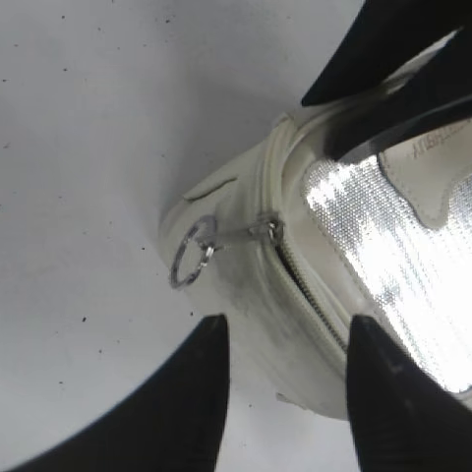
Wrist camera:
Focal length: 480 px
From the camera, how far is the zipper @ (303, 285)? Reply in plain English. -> Maybe 0.163 m.
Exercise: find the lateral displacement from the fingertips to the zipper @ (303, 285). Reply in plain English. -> 0.005 m right, roughly.
